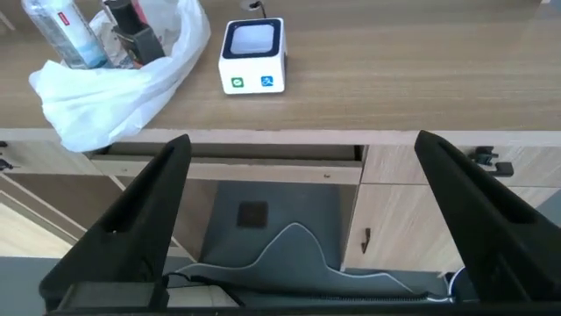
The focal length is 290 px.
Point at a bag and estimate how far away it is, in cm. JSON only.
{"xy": [102, 102], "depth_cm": 38.2}
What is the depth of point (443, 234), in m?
0.689
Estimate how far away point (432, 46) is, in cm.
50.5
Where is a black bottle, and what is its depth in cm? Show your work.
Position in the image: (141, 44)
Endpoints: (119, 38), (143, 23)
Size in pixels = sqrt((143 - 119)**2 + (38 - 23)**2) = 28 px
Actual size ~ 4.1 cm
Distance from the camera = focal length * actual size / size in pixels = 290 * 4.1 / 28 = 42.5 cm
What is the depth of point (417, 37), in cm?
52.6
